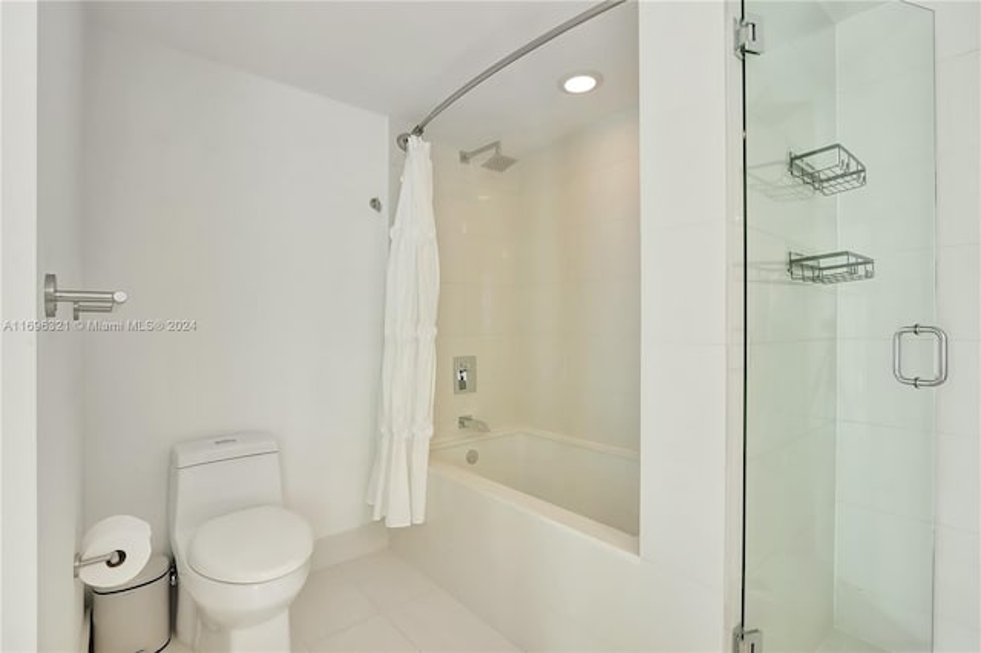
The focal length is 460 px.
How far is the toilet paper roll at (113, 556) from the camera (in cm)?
104.8
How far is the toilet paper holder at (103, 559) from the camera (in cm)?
103.6
